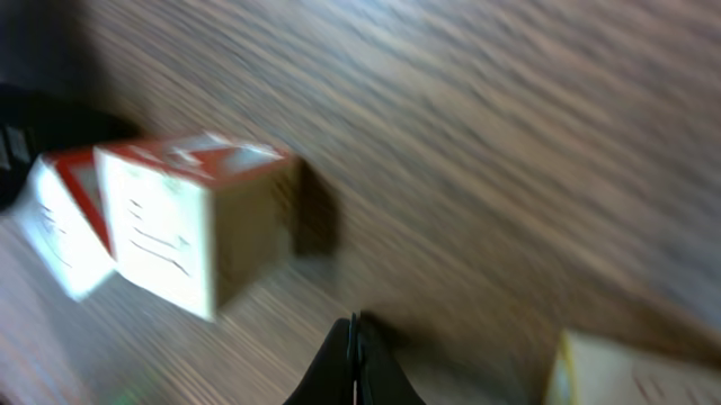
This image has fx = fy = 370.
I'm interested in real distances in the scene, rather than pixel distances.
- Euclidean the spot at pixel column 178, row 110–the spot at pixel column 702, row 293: 12.3 cm.
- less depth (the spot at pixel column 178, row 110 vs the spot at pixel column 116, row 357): The spot at pixel column 178, row 110.
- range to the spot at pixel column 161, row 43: 9.5 cm.
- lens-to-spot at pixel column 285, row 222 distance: 9.0 cm.
